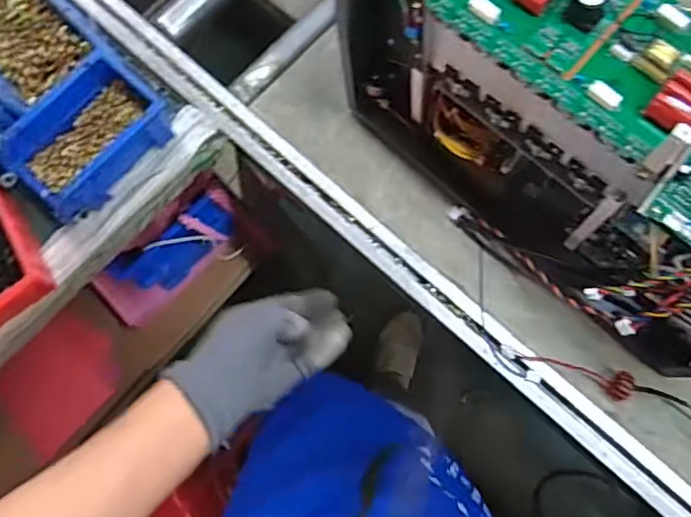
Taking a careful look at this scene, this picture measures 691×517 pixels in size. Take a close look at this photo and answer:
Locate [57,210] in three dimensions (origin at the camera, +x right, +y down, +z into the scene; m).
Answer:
(-0.298, -0.054, 0.666)

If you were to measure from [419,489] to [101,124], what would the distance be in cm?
51.5

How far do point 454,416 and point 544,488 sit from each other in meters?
0.218

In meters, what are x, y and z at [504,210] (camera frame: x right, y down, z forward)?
(0.186, -0.057, 0.693)

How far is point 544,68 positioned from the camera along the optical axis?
0.437 metres

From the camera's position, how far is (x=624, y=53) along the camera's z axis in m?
0.430

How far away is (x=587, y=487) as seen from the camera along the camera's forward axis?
1.223 meters

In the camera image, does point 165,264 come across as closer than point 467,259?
No

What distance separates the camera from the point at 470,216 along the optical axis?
2.171 ft

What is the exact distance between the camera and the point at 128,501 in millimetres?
405

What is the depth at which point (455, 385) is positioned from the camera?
1.329 meters

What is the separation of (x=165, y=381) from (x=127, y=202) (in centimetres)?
31.6

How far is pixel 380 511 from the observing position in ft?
1.841

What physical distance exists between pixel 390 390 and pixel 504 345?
2.187 ft

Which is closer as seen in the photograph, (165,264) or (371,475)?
(371,475)

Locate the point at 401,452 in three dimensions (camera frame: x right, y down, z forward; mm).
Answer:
(63, 202, 678)

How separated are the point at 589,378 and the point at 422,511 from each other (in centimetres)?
21.0

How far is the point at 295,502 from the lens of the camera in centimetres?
59.0

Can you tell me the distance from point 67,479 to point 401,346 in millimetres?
984

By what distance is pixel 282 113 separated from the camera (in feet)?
2.387
